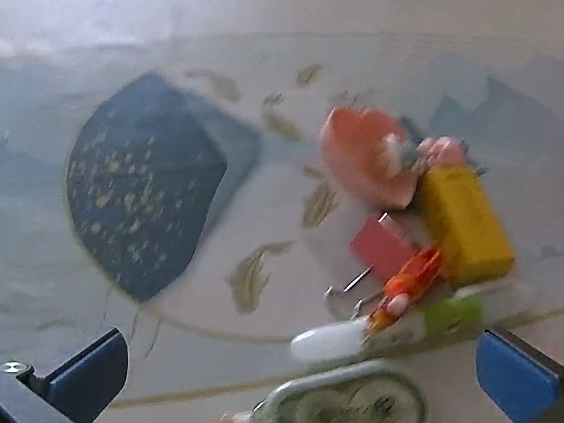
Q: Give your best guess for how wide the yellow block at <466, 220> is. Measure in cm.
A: 4.1 centimeters
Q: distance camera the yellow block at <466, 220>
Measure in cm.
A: 29.9 centimeters
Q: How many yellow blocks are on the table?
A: There is one yellow block.
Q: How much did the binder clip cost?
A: Can't tell from the photo.
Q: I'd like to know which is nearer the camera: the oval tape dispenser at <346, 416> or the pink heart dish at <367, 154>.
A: The oval tape dispenser
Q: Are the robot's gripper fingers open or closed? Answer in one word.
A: Open
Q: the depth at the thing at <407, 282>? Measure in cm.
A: 25.6 centimeters
